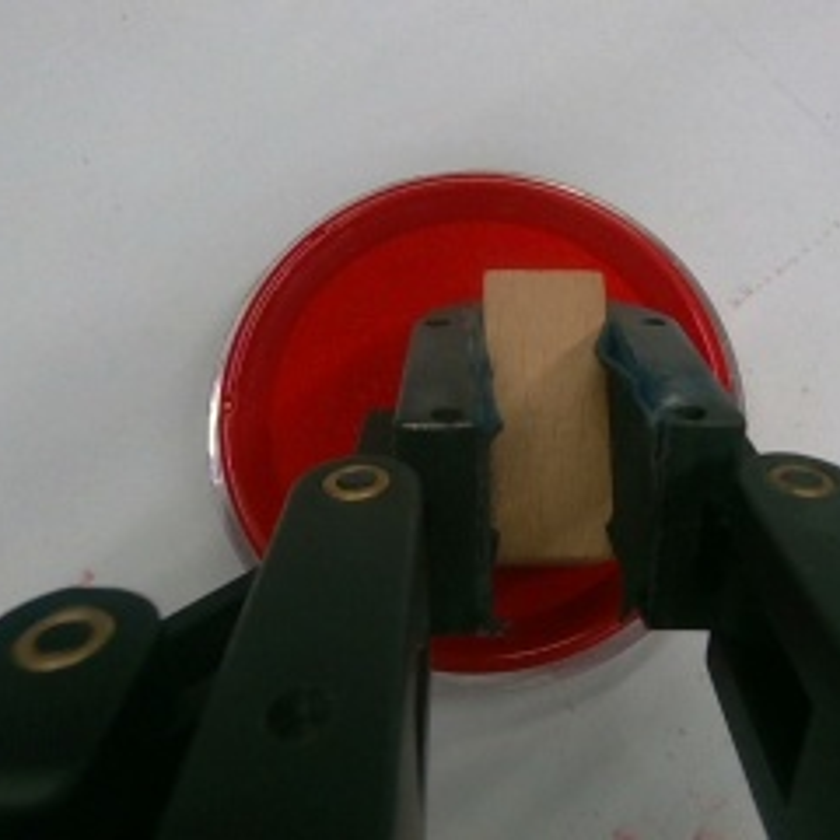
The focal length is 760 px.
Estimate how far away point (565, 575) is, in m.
0.10
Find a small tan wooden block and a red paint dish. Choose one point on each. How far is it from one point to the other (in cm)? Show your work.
Small tan wooden block: pixel (544, 306), depth: about 10.3 cm
Red paint dish: pixel (393, 257), depth: about 12.0 cm
Offset across the image: about 2.5 cm
Depth offset = 12.0 - 10.3 = 1.7 cm
Total distance = sqrt(offset across the image^2 + depth offset^2) = sqrt(2.5^2 + 1.7^2) = 3.0 cm
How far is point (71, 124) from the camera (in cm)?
13.7
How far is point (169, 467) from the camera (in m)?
0.12
